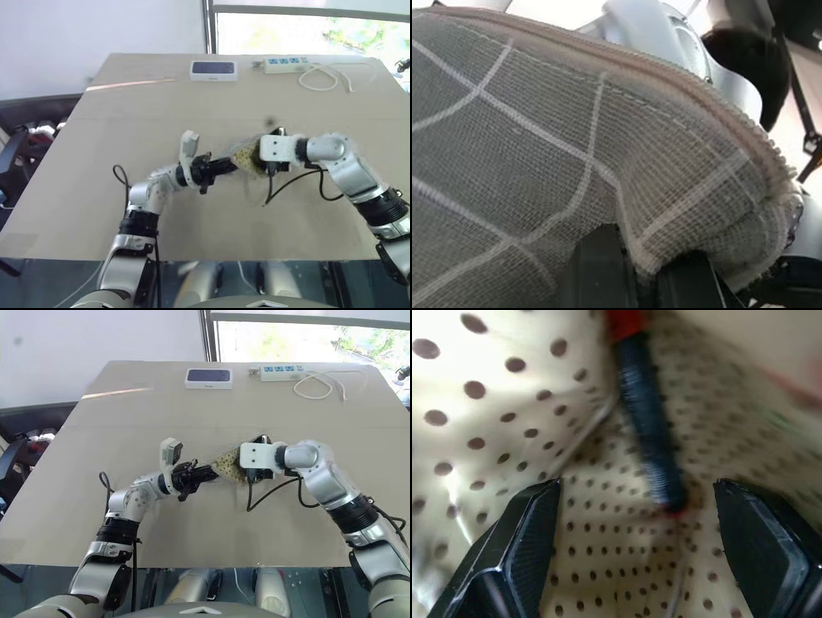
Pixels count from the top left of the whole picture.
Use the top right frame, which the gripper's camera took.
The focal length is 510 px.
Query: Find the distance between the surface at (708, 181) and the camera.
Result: 0.077 metres
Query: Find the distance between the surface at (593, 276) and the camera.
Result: 0.070 metres
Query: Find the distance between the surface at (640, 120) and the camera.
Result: 0.095 metres
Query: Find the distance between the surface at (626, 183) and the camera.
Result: 0.089 metres
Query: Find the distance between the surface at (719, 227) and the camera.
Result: 0.076 metres
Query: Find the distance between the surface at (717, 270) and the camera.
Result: 0.080 metres
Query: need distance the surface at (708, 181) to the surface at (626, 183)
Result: 0.017 metres
